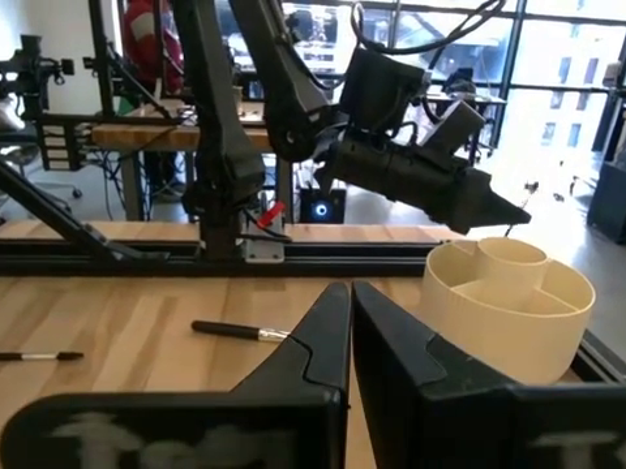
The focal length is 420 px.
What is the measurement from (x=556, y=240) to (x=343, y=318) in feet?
10.622

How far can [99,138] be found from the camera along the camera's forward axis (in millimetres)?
1431

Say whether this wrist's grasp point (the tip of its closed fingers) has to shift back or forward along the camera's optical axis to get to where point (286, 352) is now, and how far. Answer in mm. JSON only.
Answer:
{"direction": "back", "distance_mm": 40}

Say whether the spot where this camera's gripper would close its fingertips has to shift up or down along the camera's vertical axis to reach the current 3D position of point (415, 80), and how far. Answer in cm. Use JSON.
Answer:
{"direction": "up", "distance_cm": 15.5}

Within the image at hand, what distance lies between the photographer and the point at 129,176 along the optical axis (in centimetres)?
146.8

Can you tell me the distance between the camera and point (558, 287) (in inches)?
15.31

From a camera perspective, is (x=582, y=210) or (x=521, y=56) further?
(x=521, y=56)

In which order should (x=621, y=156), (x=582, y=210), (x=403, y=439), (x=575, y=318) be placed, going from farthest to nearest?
(x=582, y=210)
(x=621, y=156)
(x=575, y=318)
(x=403, y=439)

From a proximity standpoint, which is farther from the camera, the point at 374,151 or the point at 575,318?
the point at 374,151

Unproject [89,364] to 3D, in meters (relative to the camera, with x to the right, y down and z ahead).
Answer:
(-0.205, 0.119, 0.390)

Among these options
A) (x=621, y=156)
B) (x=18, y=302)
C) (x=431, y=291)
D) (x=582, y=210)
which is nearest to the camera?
(x=431, y=291)

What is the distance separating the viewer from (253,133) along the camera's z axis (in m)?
1.487

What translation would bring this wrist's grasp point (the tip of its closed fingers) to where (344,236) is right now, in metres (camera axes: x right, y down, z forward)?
(0.039, -0.015, 0.566)

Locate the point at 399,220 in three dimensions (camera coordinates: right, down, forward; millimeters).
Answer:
(618, -99, 3013)

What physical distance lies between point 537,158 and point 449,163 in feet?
15.406

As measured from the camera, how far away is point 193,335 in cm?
43.7

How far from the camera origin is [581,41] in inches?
166.62

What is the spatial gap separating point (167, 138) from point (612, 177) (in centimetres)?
296.8

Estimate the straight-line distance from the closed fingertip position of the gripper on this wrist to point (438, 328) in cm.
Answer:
30.8

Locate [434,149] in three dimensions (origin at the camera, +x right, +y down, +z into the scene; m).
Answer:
(0.119, -0.084, 0.412)

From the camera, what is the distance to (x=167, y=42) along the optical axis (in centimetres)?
224.6

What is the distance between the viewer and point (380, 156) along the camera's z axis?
406mm

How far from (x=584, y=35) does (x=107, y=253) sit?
5.194 meters

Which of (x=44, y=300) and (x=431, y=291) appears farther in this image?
(x=44, y=300)

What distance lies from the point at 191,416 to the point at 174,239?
0.629m

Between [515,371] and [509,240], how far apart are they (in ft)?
0.404

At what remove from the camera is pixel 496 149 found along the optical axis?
4545 mm
